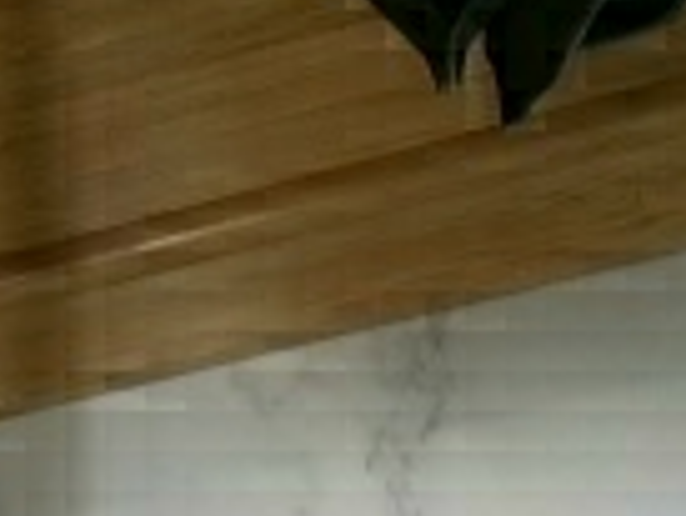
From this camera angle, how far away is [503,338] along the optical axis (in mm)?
263

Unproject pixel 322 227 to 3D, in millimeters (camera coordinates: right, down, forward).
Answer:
(-3, -5, 258)

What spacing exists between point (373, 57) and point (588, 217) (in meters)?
0.044

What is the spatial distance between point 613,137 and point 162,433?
0.294ft

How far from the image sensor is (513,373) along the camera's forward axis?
0.263m

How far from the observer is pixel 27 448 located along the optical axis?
0.265 metres

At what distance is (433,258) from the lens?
0.259 metres

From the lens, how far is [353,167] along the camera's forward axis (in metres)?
0.257

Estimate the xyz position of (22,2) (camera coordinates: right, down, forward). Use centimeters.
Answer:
(-5.4, -4.3, 26.0)

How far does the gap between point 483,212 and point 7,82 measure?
0.082 metres

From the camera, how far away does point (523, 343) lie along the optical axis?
0.263 m

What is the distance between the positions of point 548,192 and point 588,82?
0.019 metres

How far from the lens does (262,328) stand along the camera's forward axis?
0.261 metres

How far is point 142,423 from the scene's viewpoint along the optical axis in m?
0.265

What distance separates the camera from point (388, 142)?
25.7 centimetres

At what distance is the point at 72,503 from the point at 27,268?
0.138ft

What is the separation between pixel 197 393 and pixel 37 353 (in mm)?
29

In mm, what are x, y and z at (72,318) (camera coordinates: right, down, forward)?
(-46, 10, 258)
